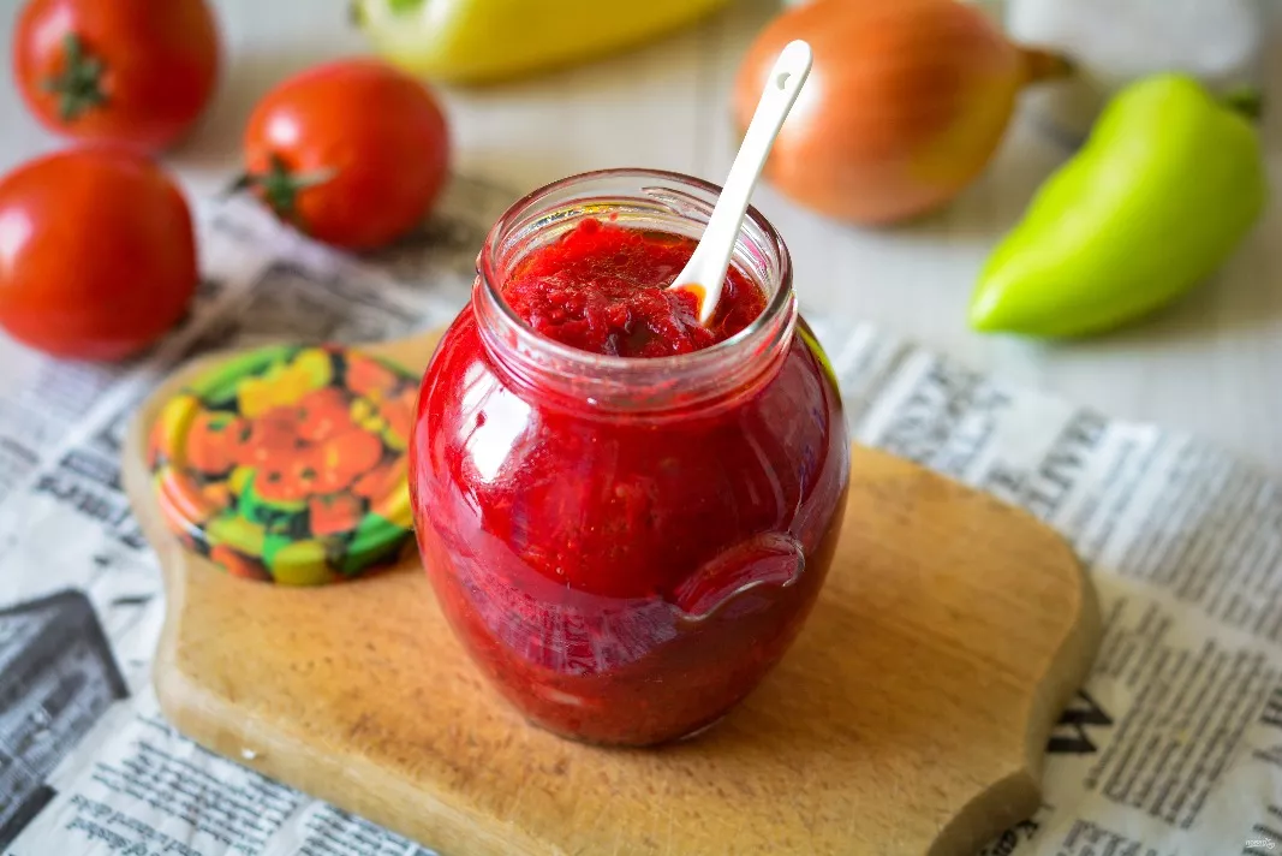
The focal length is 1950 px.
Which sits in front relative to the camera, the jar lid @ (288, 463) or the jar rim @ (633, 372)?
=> The jar rim, I think.
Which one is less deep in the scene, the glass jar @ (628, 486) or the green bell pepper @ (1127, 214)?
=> The glass jar is the nearer one.
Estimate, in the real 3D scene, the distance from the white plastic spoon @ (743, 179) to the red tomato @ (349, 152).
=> Approximately 205 millimeters.
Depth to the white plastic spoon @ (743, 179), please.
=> Roughly 421 millimeters.
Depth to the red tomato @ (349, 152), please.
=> About 591 millimeters.
